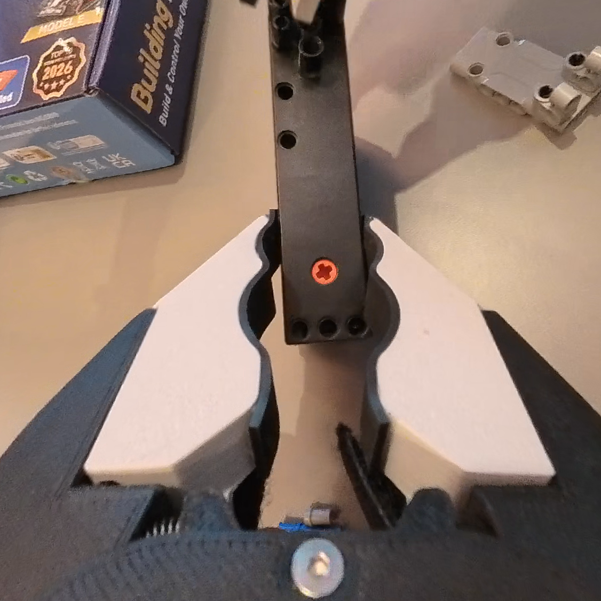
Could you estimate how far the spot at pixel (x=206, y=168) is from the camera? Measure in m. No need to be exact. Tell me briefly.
Seen from the camera, the spot at pixel (x=206, y=168) lies at a depth of 0.22 meters.
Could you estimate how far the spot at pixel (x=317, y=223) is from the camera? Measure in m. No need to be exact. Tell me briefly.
Seen from the camera, the spot at pixel (x=317, y=223) lies at a depth of 0.13 meters.
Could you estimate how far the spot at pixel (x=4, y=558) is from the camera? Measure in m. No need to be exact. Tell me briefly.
Seen from the camera, the spot at pixel (x=4, y=558) lies at a depth of 0.06 meters.
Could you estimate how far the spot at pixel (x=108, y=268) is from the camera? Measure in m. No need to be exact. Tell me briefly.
Seen from the camera, the spot at pixel (x=108, y=268) lies at a depth of 0.24 meters.
